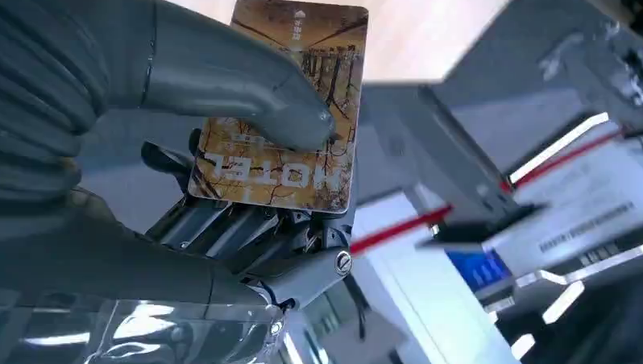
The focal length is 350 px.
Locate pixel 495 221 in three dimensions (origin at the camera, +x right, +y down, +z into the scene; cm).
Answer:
(65.9, 14.8, 131.5)

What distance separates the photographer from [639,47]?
1.88 meters

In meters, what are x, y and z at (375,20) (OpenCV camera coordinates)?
(0.065, -0.193, 0.417)

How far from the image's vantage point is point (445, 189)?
1.47m

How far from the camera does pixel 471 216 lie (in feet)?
4.54

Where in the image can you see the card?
[302,167]

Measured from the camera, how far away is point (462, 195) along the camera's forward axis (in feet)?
4.60

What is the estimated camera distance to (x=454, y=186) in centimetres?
143.0

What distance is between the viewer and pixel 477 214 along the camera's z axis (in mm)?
1364

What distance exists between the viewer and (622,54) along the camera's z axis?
1922 mm

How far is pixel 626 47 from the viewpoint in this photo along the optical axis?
1912 mm
